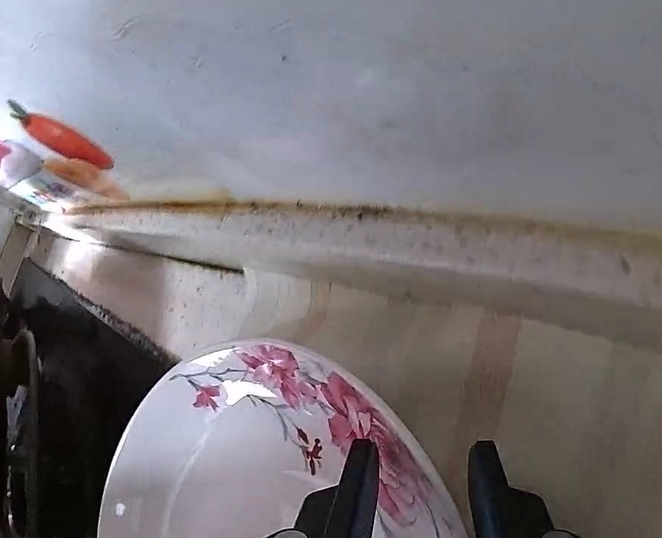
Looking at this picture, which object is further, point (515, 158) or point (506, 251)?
point (506, 251)

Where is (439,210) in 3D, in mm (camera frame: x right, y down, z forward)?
(24, -13, 101)

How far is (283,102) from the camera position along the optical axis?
0.08m

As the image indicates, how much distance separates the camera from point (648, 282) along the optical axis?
2.81 inches

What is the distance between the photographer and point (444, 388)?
12.7 cm

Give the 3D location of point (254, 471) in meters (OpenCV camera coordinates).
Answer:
(-0.030, 0.073, 0.157)

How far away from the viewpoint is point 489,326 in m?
0.12

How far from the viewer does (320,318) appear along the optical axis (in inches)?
6.61

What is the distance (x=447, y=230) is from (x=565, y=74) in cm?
5.8

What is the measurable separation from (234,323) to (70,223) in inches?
10.10

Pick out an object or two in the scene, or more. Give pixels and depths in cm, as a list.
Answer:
- stained white wall (499, 53): 4.9 cm
- grimy speckled ledge (574, 277): 8.3 cm

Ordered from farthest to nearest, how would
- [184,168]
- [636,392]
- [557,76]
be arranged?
[184,168] > [636,392] > [557,76]

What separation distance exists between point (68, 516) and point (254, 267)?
208 mm

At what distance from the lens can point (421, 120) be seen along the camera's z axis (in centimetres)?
7.1

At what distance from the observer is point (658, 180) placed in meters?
0.06

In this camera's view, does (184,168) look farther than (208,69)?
Yes

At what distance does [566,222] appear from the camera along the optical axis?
0.08 meters

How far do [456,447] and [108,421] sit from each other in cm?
22.6
